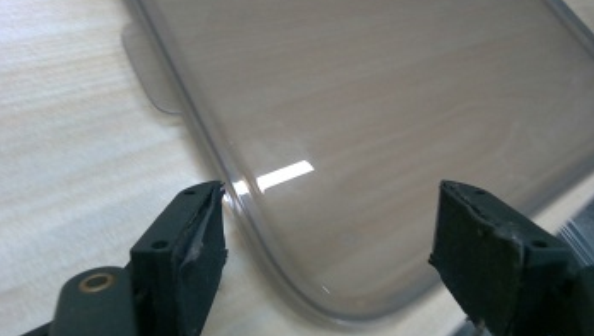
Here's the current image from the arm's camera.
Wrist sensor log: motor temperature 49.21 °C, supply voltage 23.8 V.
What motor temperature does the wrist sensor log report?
The reported motor temperature is 49.21 °C.

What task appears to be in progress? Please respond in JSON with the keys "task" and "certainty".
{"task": "approaching a translucent, lid-like object, possibly to grasp it", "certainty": "moderate"}

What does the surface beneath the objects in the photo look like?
The surface is pale, with a light wood-grain appearance.

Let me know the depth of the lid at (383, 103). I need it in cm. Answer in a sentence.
From the viewpoint of this photo, the lid at (383, 103) is 17.8 cm away.

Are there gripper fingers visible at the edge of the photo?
Yes, dark gripper fingers are visible at the lower edge of the photo.

